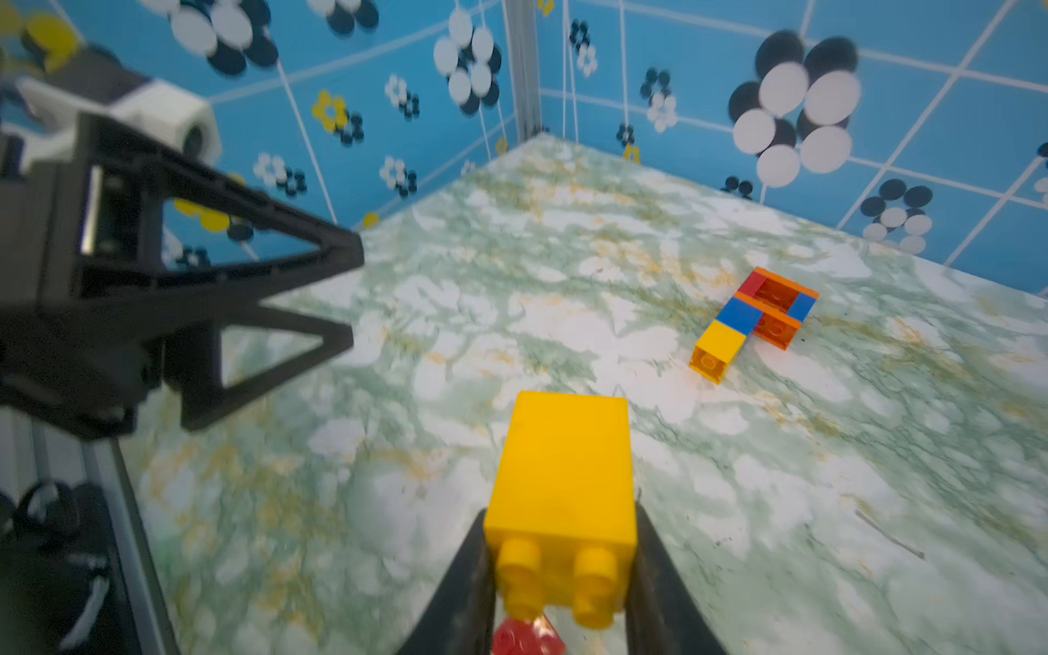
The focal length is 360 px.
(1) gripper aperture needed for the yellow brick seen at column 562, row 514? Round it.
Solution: Roughly 3 cm.
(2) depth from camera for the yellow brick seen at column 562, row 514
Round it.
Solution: Roughly 8 cm.
